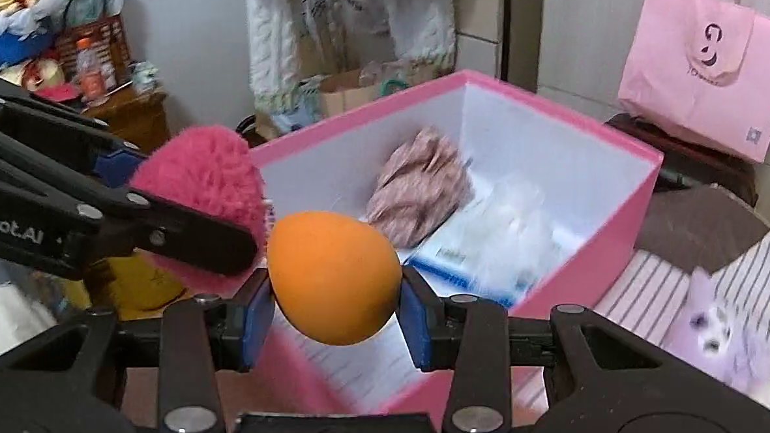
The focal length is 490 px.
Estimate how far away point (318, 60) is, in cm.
160.7
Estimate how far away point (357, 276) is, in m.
0.12
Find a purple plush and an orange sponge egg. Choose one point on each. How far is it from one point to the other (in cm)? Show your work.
Purple plush: pixel (708, 337), depth ≈ 23.4 cm
Orange sponge egg: pixel (334, 272), depth ≈ 12.3 cm
Offset across the image ≈ 25.9 cm
Depth offset = 23.4 − 12.3 = 11.1 cm
Straight-line distance = √(offset across the image² + depth offset²) = √(25.9² + 11.1²) = 28.2 cm
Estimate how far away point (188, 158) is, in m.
0.17
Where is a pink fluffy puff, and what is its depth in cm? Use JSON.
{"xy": [204, 169], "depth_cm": 16.5}
